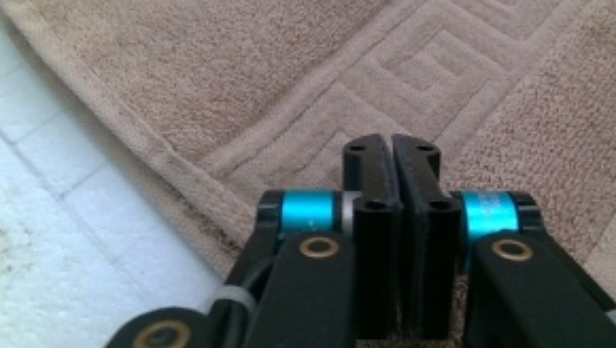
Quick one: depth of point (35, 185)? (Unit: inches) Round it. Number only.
5
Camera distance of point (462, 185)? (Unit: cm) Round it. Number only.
11
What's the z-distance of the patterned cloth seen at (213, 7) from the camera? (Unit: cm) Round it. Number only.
15
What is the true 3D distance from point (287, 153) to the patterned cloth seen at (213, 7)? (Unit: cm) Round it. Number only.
6
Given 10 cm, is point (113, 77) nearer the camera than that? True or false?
false
